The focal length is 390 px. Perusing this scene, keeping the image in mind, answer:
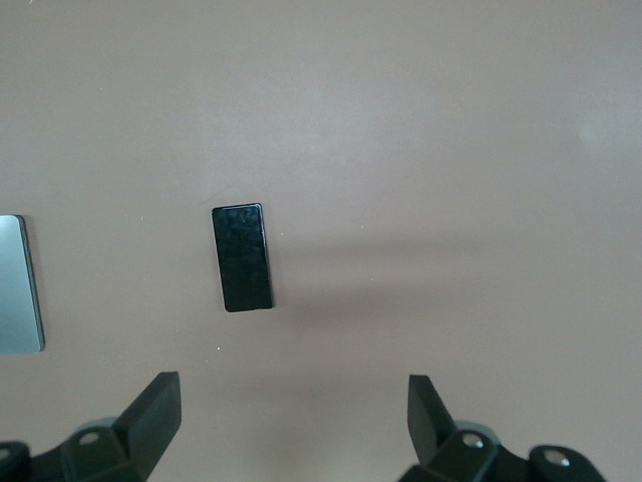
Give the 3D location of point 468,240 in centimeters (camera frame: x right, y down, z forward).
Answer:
(21.6, -0.3, 57.5)

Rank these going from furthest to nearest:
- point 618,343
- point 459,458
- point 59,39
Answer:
point 618,343, point 59,39, point 459,458

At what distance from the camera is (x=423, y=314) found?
1.941ft

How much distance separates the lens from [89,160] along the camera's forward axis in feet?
1.816

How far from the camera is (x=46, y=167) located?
0.554 meters

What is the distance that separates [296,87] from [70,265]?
424mm

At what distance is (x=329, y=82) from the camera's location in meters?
0.540

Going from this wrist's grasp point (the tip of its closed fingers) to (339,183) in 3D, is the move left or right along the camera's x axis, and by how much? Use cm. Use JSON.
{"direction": "right", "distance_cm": 3.4}

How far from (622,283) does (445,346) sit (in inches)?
11.20

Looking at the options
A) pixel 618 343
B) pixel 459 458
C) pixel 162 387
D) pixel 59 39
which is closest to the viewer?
pixel 459 458

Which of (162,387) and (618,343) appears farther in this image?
(618,343)

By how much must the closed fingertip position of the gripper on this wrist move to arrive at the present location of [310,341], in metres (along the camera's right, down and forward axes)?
(-0.009, 0.093, 0.433)

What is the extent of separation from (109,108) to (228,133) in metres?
0.170

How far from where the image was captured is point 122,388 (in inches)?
23.86

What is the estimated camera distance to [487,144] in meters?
0.554

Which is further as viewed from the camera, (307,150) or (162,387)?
(307,150)

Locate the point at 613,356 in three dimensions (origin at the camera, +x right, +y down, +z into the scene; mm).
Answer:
(455, 180, 604)

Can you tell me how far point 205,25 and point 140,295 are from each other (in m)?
0.398

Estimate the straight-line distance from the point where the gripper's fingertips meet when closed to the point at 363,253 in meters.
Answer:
0.422

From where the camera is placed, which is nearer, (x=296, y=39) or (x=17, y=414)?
(x=296, y=39)

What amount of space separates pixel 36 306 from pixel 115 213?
0.194m

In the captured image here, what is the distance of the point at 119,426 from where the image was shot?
0.114 metres

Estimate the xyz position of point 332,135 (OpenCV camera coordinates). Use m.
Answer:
(0.013, -0.152, 0.551)

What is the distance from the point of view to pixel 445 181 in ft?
1.843

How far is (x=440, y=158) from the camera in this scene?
55.7 centimetres

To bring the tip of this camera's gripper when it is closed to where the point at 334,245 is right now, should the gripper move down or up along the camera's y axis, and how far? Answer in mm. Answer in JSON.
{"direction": "up", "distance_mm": 55}

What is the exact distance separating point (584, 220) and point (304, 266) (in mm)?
421
